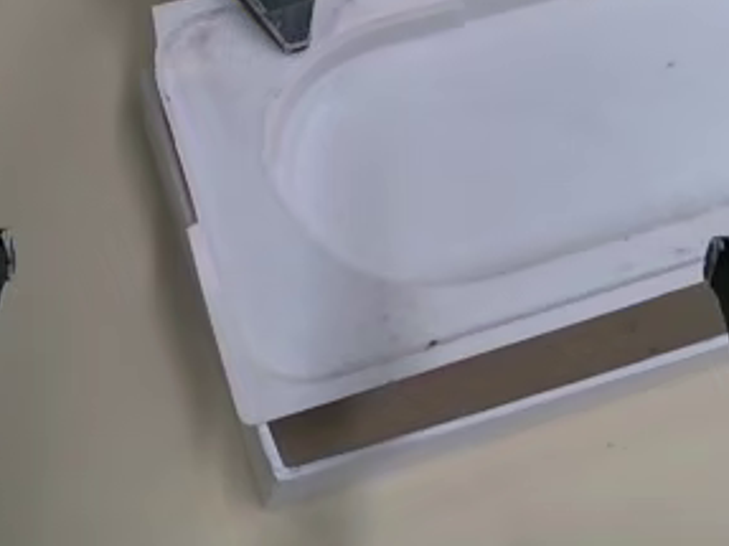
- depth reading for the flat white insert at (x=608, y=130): 21.4 centimeters
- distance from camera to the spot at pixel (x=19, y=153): 21.7 centimeters
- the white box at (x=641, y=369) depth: 20.1 centimeters
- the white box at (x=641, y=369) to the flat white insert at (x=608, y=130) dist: 5.0 centimeters
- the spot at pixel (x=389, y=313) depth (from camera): 19.5 centimeters
